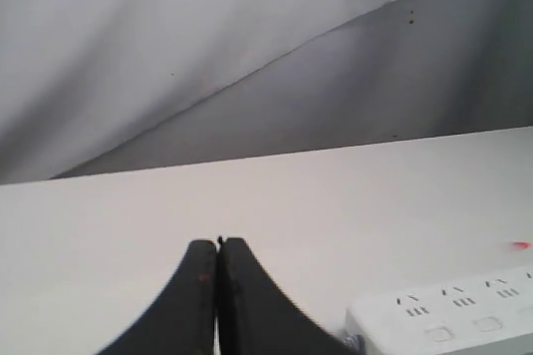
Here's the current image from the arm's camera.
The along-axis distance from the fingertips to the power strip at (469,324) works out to 0.201 m.
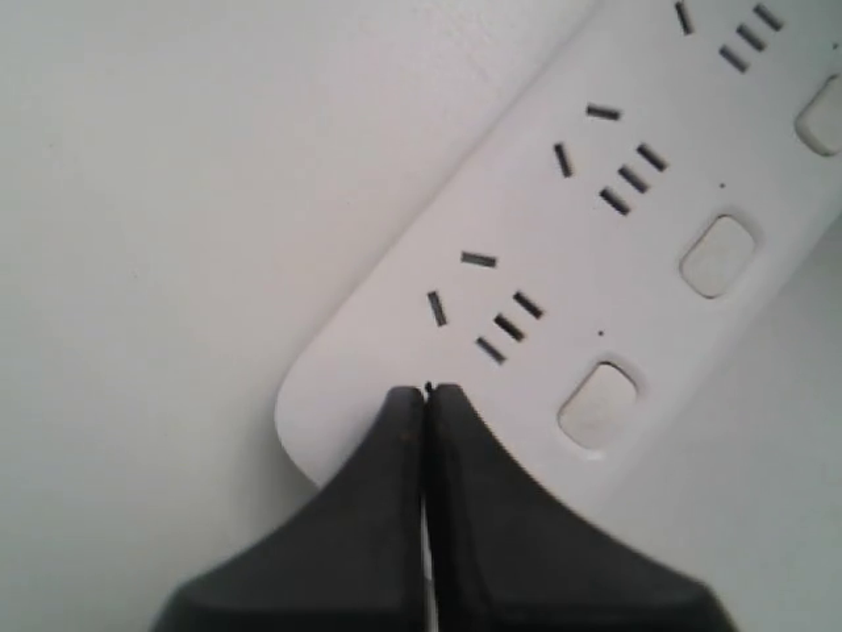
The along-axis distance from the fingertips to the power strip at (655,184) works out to 0.035 m.
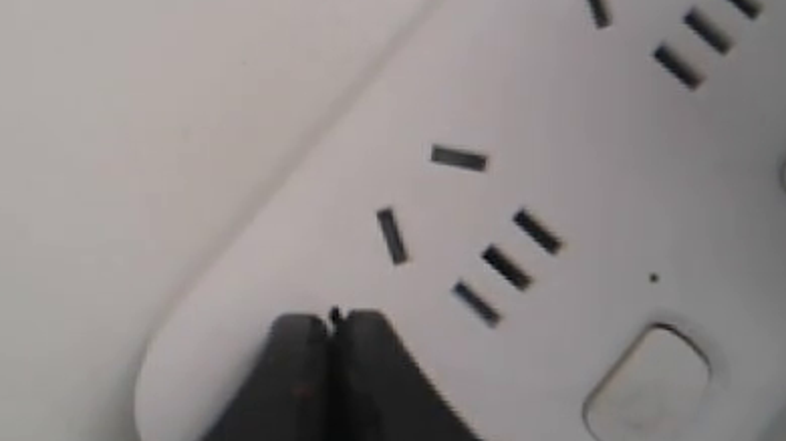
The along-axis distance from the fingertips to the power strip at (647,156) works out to 0.018 m.
